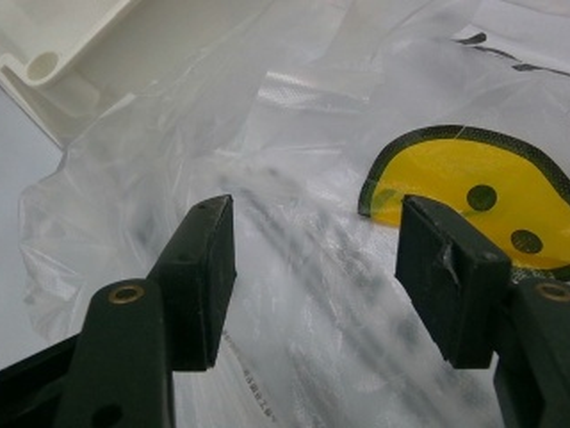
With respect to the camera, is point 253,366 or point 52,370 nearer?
point 52,370

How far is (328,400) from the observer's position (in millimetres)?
160

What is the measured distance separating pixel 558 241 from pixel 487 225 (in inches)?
1.02

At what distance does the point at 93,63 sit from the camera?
17.1 cm

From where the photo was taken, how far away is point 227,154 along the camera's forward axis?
0.21 metres

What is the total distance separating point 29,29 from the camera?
1.038 ft

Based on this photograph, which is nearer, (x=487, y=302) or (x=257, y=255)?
(x=487, y=302)

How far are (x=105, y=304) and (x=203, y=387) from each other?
12.6 cm

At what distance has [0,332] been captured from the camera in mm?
218

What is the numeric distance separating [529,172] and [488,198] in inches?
0.72

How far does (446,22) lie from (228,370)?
183 millimetres

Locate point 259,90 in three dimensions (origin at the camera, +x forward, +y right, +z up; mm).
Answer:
(193, -13, 62)

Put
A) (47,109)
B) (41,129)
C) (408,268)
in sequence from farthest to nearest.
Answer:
(41,129) > (47,109) > (408,268)

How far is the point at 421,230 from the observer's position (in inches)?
3.53

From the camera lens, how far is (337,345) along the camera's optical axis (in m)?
0.17

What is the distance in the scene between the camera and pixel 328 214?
0.19 metres

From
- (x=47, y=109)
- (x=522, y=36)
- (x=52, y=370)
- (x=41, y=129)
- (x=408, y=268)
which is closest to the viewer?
(x=52, y=370)

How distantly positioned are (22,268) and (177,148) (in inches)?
4.77

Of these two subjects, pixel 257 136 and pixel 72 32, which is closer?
pixel 257 136

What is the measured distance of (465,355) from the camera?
0.08 m

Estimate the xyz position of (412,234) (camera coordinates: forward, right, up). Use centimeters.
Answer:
(9.5, 3.2, -0.5)

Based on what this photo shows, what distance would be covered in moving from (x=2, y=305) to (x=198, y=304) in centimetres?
21.2

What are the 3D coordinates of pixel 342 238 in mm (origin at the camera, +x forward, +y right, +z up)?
(182, 27, -11)
